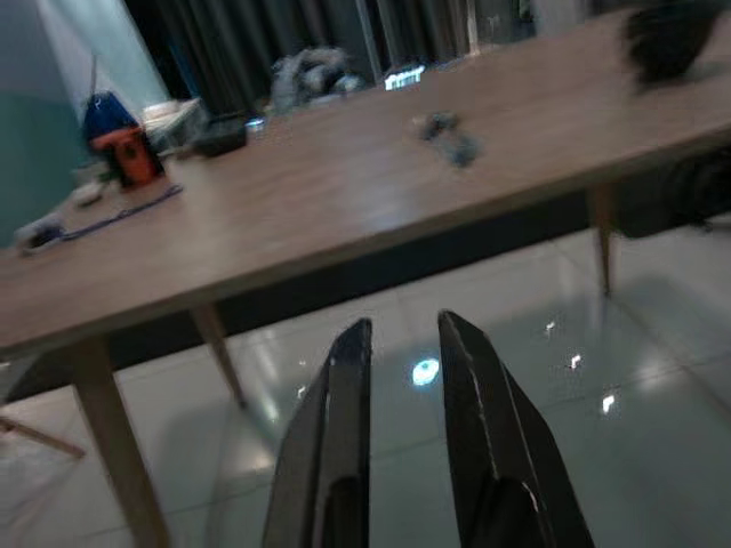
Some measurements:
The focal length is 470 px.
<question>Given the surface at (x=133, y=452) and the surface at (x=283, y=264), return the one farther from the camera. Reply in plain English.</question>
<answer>The surface at (x=133, y=452) lies farther out.</answer>
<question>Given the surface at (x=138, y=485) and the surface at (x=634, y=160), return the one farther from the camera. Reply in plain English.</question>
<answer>The surface at (x=138, y=485) lies farther out.</answer>
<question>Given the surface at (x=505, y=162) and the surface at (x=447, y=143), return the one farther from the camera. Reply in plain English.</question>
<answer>The surface at (x=447, y=143) lies farther out.</answer>
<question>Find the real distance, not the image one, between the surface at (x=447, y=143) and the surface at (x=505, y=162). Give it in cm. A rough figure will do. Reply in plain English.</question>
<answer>Roughly 14 cm in a straight line.</answer>
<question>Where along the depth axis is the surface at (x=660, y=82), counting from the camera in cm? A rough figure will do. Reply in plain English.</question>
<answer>The camera is 61 cm from the surface at (x=660, y=82).</answer>
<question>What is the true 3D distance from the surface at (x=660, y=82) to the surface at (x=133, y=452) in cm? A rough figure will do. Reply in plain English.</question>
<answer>86 cm or so.</answer>
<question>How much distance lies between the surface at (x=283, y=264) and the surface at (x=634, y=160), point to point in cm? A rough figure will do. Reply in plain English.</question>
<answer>Roughly 35 cm in a straight line.</answer>
